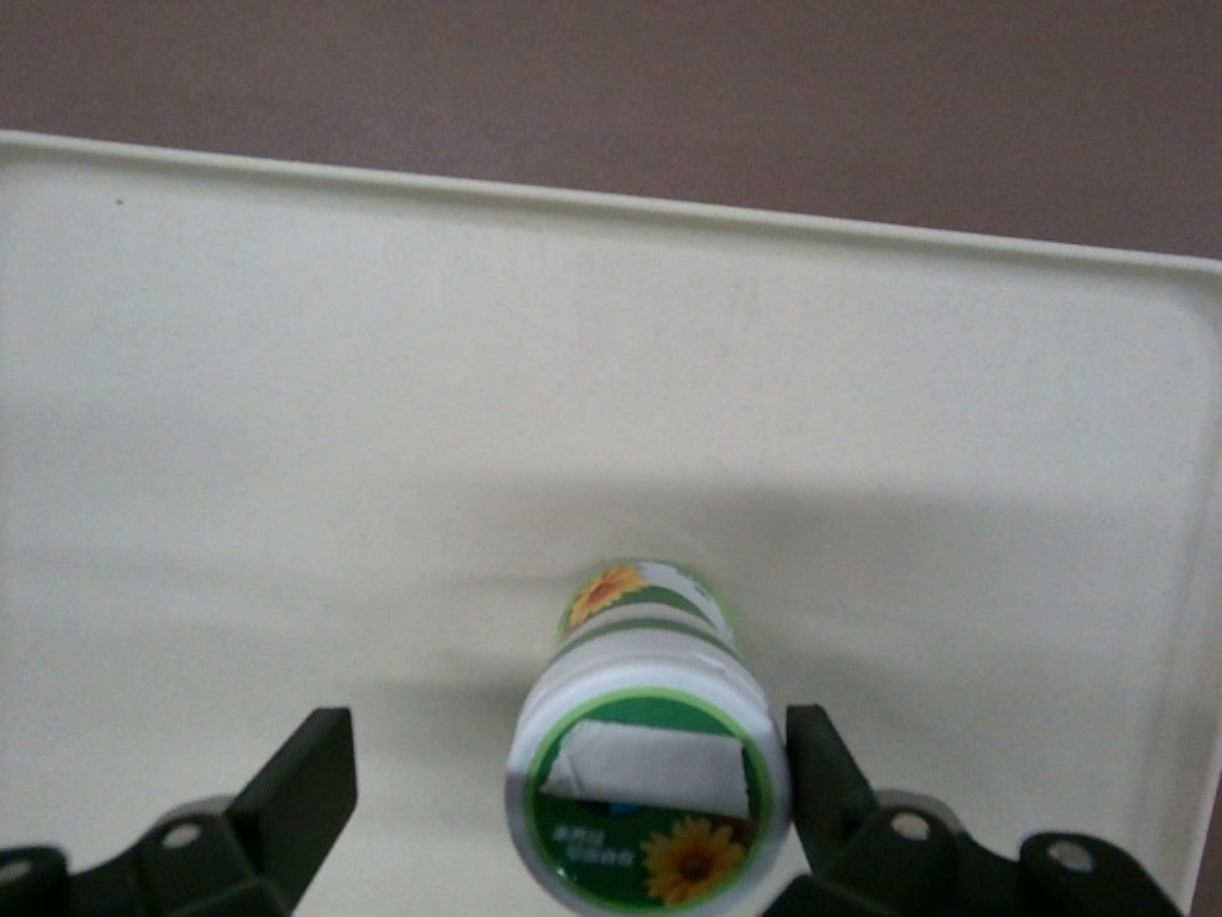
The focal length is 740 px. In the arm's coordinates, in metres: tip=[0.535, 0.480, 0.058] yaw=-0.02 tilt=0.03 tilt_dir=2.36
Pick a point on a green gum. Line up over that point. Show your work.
Green gum: at (650, 782)
Where the gripper would land: (573, 712)
Offset right in the image ≈ 0.015 m
Offset up in the image ≈ -0.004 m
Image right, in the arm's axes = (cos(yaw), sin(yaw)) = (cos(-0.02), sin(-0.02)) = (1.000, -0.020)
Image up, in the arm's axes = (-sin(yaw), cos(yaw)) = (0.020, 1.000)
Move = offset right · image right + offset up · image up = 0.015 · (1.000, -0.020) + (-0.004) · (0.020, 1.000) = (0.015, -0.004) m
New position = tip + move = (0.535, 0.480) + (0.015, -0.004) = (0.550, 0.476) m
Length of the move = √(0.015² + (-0.004)²) = 0.016 m
Lined up already (within 0.02 m)? 0.016 < 0.02, so yes
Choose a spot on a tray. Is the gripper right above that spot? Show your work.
Tray: at (268, 440)
Where the gripper would land: (573, 712)
Offset right in the image ≈ -0.092 m
Offset up in the image ≈ 0.055 m
Image right, in the arm's axes = (cos(yaw), sin(yaw)) = (cos(-0.02), sin(-0.02)) = (1.000, -0.020)
Image up, in the arm's axes = (-sin(yaw), cos(yaw)) = (0.020, 1.000)
Move = offset right · image right + offset up · image up = -0.092 · (1.000, -0.020) + 0.055 · (0.020, 1.000) = (-0.091, 0.057) m
New position = tip + move = (0.535, 0.480) + (-0.091, 0.057) = (0.444, 0.537) m
Length of the move = √((-0.091)² + 0.057²) = 0.107 m
Lined up (within 0.02 m)? 0.107 ≥ 0.02, so no
